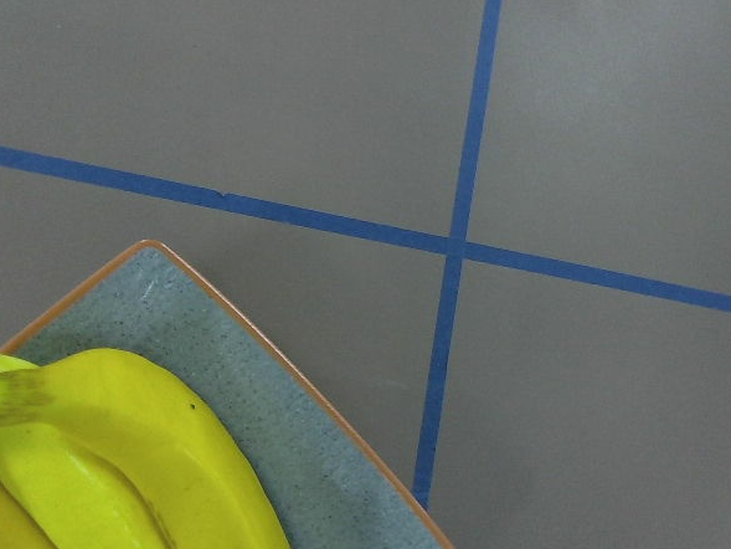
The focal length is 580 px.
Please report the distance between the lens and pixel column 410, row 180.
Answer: Relative to the camera, pixel column 410, row 180 sits at a depth of 33.2 centimeters.
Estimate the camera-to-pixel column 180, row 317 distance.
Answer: The distance between the lens and pixel column 180, row 317 is 24.7 centimeters.
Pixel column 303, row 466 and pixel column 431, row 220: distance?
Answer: distance from pixel column 303, row 466 to pixel column 431, row 220 is roughly 15.3 centimeters
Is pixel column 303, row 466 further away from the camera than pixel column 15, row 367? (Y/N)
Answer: Y
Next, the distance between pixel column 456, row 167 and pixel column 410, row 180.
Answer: The direct distance between pixel column 456, row 167 and pixel column 410, row 180 works out to 2.9 centimeters.
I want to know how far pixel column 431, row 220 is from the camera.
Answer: The z-distance from the camera to pixel column 431, row 220 is 33.2 centimeters.
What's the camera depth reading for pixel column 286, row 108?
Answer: Pixel column 286, row 108 appears at a camera distance of 32.4 centimeters.
